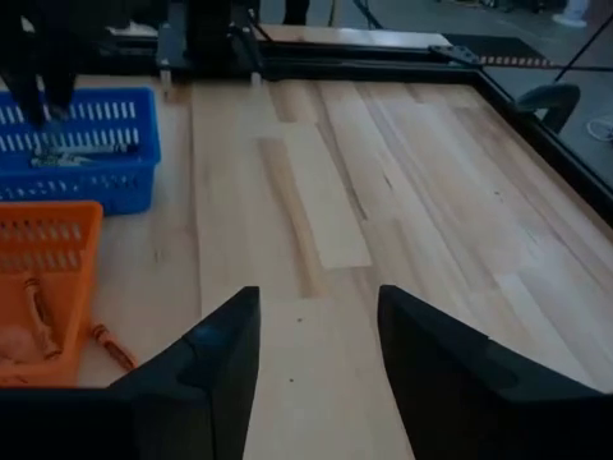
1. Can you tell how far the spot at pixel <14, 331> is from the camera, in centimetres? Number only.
24.0
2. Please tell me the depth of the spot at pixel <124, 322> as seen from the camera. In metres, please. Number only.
0.260
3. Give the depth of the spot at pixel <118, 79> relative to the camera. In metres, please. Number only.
0.471
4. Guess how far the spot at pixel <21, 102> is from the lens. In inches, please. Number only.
10.7
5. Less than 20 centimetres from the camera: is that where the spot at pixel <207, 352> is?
yes
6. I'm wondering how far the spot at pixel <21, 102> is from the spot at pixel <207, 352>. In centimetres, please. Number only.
29.3
